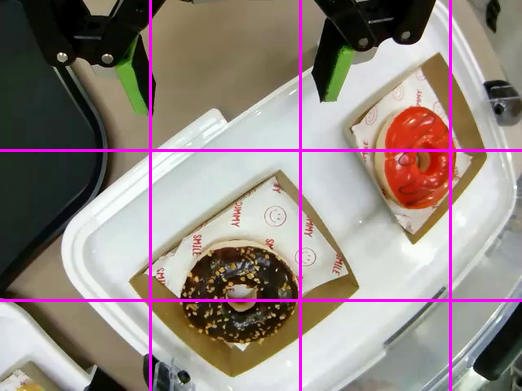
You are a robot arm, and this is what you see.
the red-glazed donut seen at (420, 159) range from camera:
246 mm.
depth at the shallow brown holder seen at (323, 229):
231 mm.
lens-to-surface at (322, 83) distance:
134 mm.
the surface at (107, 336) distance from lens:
236 mm.
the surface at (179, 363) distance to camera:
230 mm.
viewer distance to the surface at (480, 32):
281 mm.
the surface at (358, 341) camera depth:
289 mm.
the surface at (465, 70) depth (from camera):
258 mm.
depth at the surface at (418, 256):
290 mm.
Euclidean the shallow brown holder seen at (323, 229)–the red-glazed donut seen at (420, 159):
116 mm.
